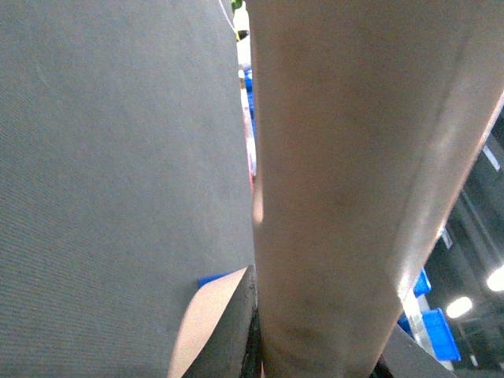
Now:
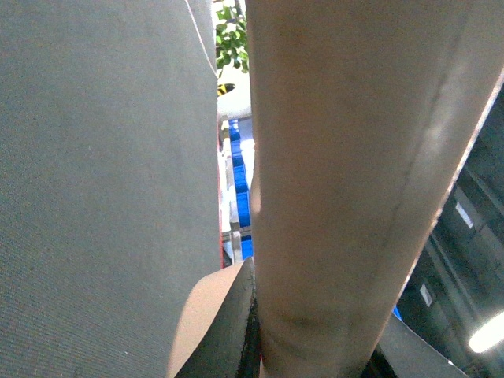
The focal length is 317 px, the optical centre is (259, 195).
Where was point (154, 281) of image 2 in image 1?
[206, 254]
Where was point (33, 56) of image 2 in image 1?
[93, 73]
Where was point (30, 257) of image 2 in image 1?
[122, 253]
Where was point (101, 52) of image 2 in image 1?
[138, 46]
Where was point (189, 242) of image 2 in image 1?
[227, 212]
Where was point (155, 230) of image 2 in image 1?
[201, 208]
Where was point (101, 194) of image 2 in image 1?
[159, 187]
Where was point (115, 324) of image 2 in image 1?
[184, 295]
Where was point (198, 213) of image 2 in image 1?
[231, 182]
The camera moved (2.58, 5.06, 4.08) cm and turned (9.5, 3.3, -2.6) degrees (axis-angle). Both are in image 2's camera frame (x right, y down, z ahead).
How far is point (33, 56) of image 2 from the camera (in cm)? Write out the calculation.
Same point in image 1: (93, 73)
Lens distortion: small
Corrected for the turn = (93, 73) rotated by (-9.5, -3.3, 2.6) degrees = (83, 120)
Disparity in y = 120 - 56 = 64 px
Pixels from centre = 120 - 195 = -75 px
Depth = (focal length * move down - pixels from centre * move ahead) / disparity = (317 * 5.06 - (-75) * 4.08) / 64 = (1604.02 - (-306)) / 64 = 1910.02 / 64 = 29.8 cm
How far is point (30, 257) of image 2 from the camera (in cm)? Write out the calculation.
Same point in image 1: (122, 253)
Lens distortion: small
Corrected for the turn = (122, 253) rotated by (-9.5, -3.3, 2.6) degrees = (89, 305)
Disparity in x = 89 - 30 = 59 px
Pixels from centre = 89 - 259 = -170 px
Depth = (focal length * move right - pixels from centre * move ahead) / disparity = (317 * 2.58 - (-170) * 4.08) / 59 = (817.86 - (-693.6)) / 59 = 1511.46 / 59 = 25.6 cm
